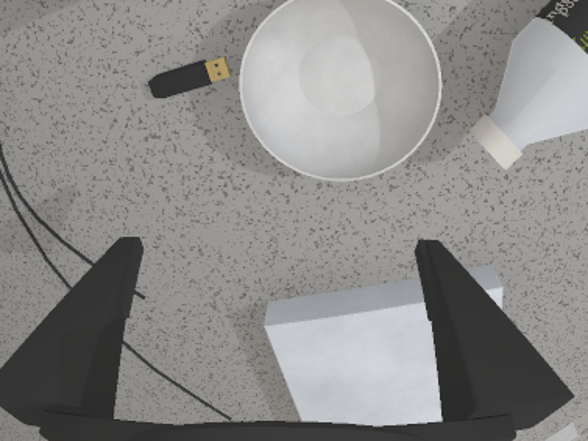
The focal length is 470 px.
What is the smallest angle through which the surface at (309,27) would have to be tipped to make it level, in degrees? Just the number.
32
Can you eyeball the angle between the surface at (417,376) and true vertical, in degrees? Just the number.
90
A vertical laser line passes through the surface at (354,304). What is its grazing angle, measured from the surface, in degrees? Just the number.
0
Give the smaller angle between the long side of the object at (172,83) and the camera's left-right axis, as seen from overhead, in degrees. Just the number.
15
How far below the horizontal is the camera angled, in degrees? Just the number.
60
